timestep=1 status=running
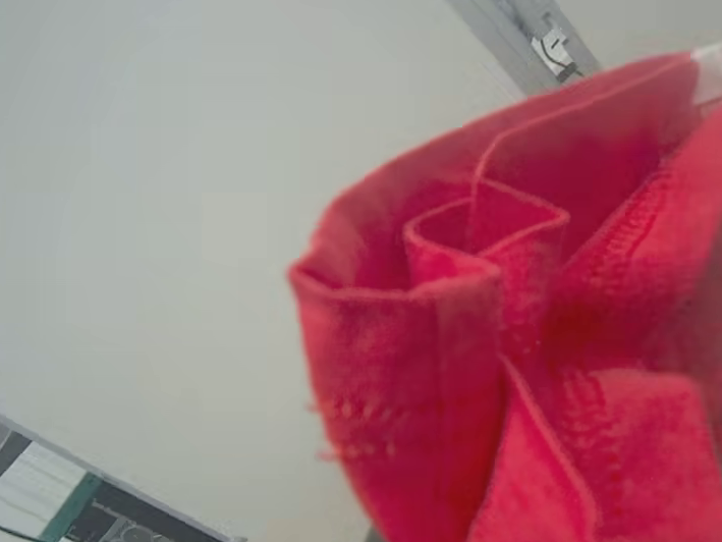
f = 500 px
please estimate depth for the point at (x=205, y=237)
~72.5 centimetres
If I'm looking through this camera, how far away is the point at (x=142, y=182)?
~71.4 centimetres
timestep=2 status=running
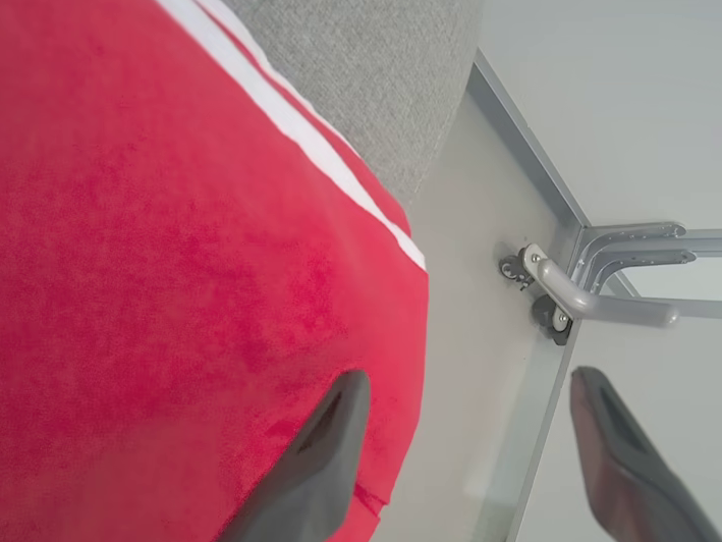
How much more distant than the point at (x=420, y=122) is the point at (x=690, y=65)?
~29.4 centimetres
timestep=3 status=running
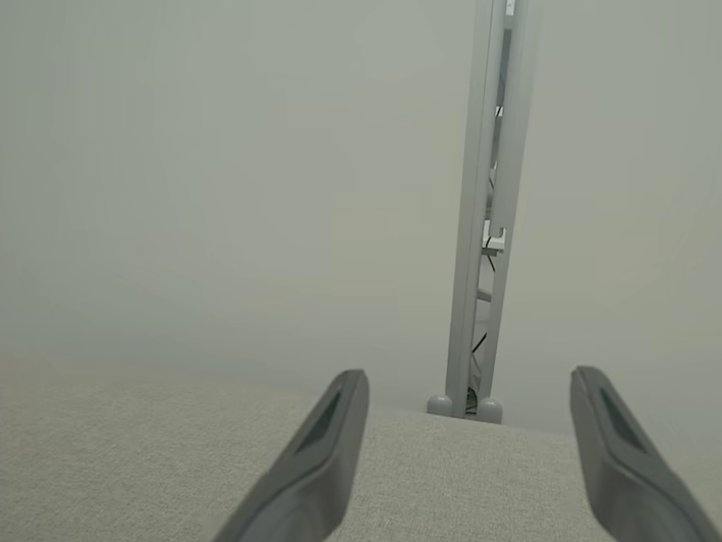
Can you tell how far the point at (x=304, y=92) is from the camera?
~71.9 centimetres
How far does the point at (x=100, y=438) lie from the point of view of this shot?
~43.3 centimetres
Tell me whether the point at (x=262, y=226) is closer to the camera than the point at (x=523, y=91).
No
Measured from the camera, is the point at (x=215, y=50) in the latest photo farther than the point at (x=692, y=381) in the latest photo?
Yes
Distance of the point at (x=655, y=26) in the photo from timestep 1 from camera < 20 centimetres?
No
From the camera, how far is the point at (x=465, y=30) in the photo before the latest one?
~25.0 centimetres
